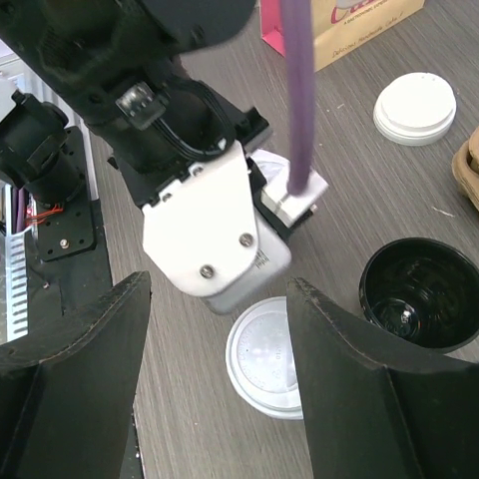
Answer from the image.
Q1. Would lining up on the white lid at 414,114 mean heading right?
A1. yes

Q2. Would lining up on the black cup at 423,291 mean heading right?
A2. yes

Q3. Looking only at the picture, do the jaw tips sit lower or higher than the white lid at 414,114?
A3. lower

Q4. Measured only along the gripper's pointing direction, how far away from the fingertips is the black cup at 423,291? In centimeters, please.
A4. approx. 10.4 centimeters

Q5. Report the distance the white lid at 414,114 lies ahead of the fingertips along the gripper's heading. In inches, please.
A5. approx. 12.6 inches

